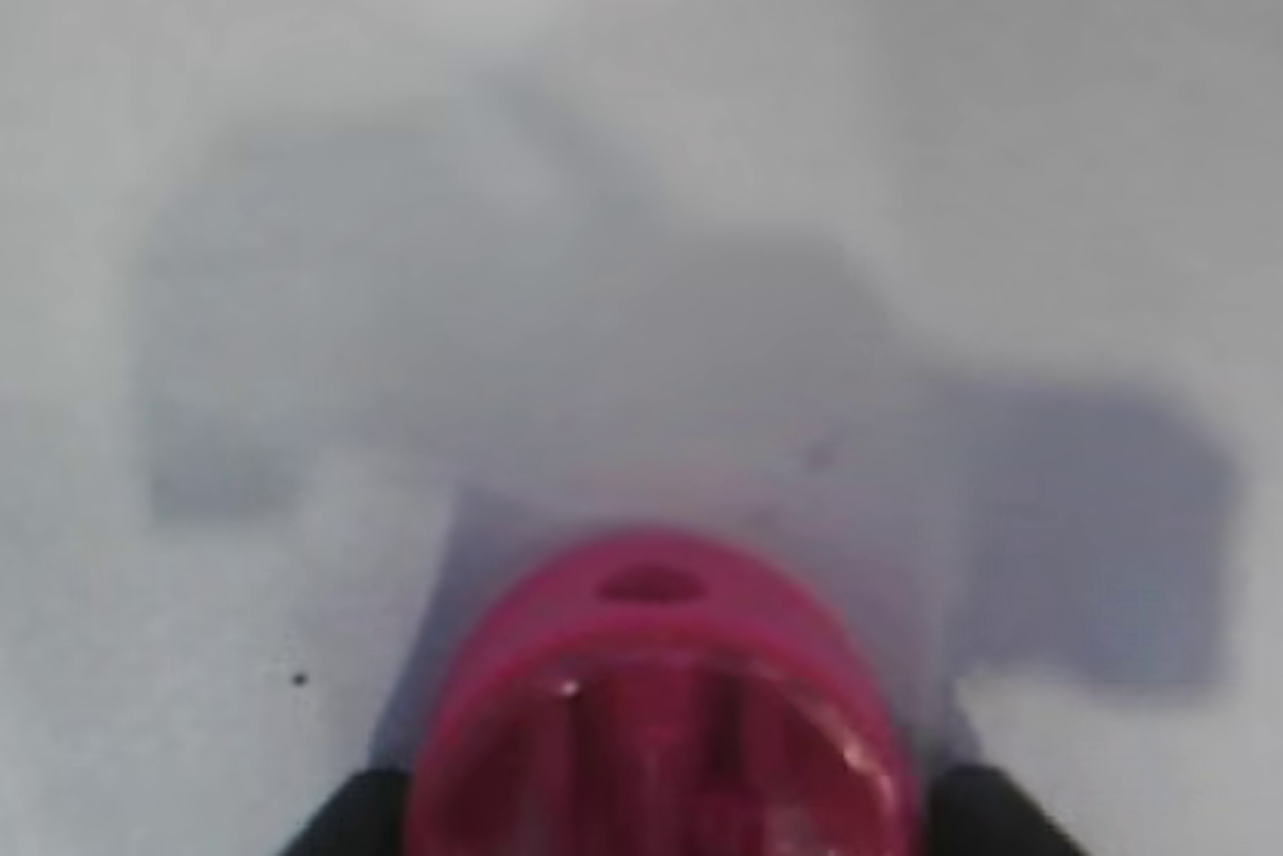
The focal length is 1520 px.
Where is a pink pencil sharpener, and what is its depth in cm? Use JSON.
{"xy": [663, 820], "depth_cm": 10.4}
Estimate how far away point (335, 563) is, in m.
0.12
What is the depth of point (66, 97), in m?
0.11
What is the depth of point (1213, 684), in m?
0.12
